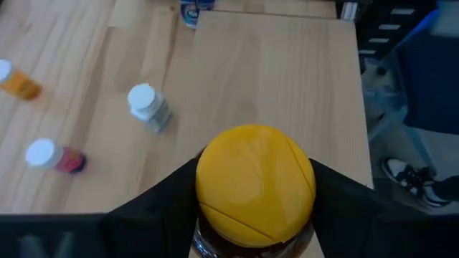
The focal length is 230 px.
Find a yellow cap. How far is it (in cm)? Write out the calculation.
Position in the image: (255, 183)
Endpoints: (240, 126), (270, 244)
Size in the image = √((270 − 240)² + (244 − 126)²) = 122 px
True size ≈ 4.8 cm
Depth = focal length × true size ÷ size in the image = 230 × 4.8 ÷ 122 = 9.0 cm
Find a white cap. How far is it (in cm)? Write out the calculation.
Position in the image: (45, 153)
Endpoints: (44, 138), (44, 168)
Size in the image = 168 − 138 = 30 px
True size ≈ 4.0 cm
Depth = focal length × true size ÷ size in the image = 230 × 4.0 ÷ 30 = 30.7 cm
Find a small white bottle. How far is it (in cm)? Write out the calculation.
Position in the image: (150, 110)
Endpoints: (139, 119), (160, 92)
Size in the image = √((160 − 139)² + (119 − 92)²) = 34 px
True size ≈ 5.2 cm
Depth = focal length × true size ÷ size in the image = 230 × 5.2 ÷ 34 = 35.2 cm
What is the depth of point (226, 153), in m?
0.094
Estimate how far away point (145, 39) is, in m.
0.472
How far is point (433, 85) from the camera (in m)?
0.752
